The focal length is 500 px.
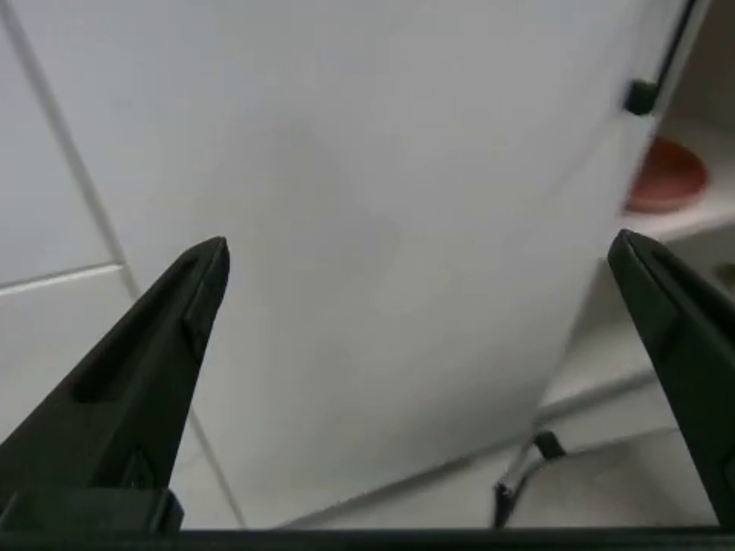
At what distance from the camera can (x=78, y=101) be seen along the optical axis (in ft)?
0.70

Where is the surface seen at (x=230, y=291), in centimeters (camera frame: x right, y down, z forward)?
(-8.2, 1.0, 30.7)

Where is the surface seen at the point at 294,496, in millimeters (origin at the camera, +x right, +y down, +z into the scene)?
(-74, 229, 516)

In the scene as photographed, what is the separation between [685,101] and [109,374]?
874 millimetres

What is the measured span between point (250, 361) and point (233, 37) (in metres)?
0.22

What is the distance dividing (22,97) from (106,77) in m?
0.03

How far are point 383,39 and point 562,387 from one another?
603 millimetres

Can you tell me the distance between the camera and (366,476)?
0.56m

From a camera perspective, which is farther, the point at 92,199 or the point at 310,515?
the point at 310,515

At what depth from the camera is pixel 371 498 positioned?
70.0 cm

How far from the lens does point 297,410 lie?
0.42 metres

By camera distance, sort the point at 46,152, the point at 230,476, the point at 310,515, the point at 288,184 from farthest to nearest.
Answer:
the point at 310,515, the point at 230,476, the point at 288,184, the point at 46,152

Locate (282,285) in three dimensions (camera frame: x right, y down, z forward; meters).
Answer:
(-0.053, 0.007, 0.320)

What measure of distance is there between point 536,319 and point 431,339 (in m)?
0.12

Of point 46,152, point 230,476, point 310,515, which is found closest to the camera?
point 46,152

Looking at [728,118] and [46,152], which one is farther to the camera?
[728,118]

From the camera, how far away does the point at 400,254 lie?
0.34 m

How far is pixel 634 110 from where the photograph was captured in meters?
0.34

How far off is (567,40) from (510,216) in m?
0.12

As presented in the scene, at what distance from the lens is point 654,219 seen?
52.4 centimetres

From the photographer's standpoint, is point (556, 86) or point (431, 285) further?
point (431, 285)

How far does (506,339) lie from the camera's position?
1.570 feet

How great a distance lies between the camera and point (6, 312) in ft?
0.87
